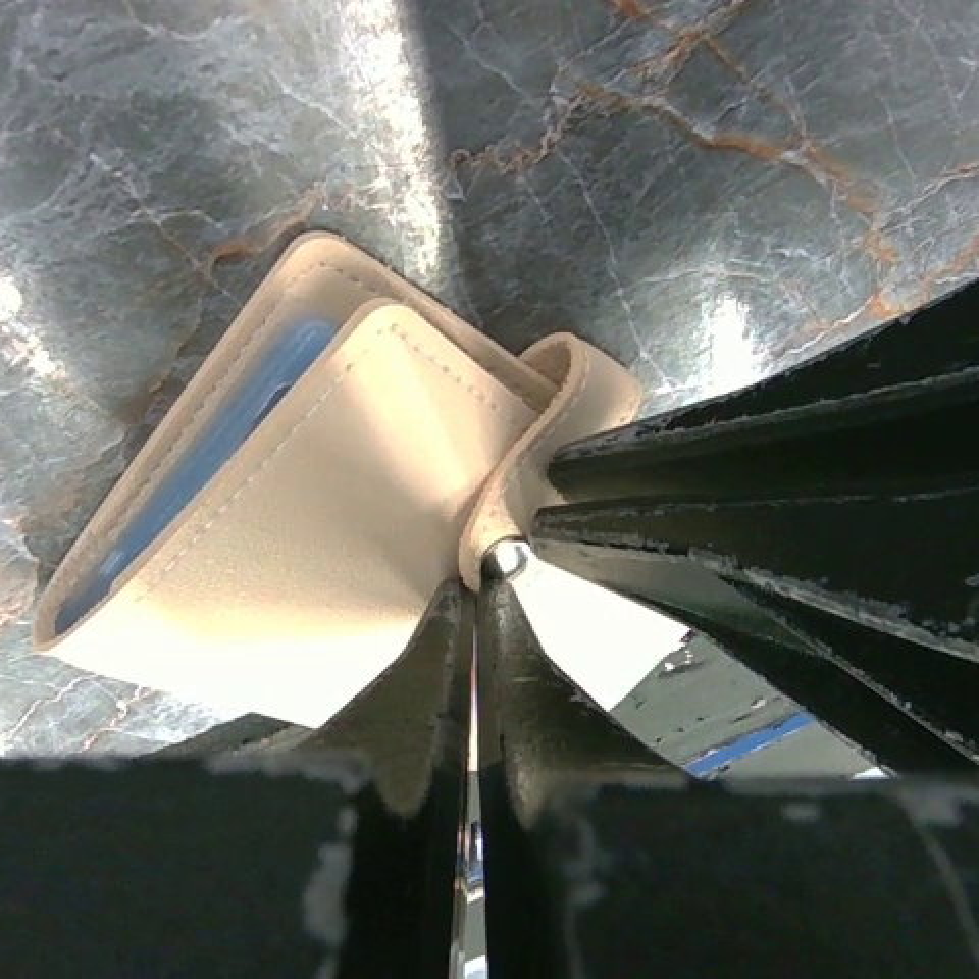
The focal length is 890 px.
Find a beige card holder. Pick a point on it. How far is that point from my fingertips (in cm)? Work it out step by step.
Where the fingertips would meet: pixel (475, 602), depth ≈ 14.9 cm
Beige card holder: pixel (260, 610), depth ≈ 13.4 cm
Forward = object depth − fingertip depth = 13.4 − 14.9 = -1.5 cm
Right of the fingertips ≈ -3.3 cm
Down from the fingertips ≈ -0.1 cm
Distance = √(forward² + right² + down²) = √((-1.5)² + (-3.3)² + (-0.1)²) = 3.6 cm
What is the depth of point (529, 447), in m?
0.136
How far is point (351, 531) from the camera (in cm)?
13.2
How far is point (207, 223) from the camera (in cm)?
11.3
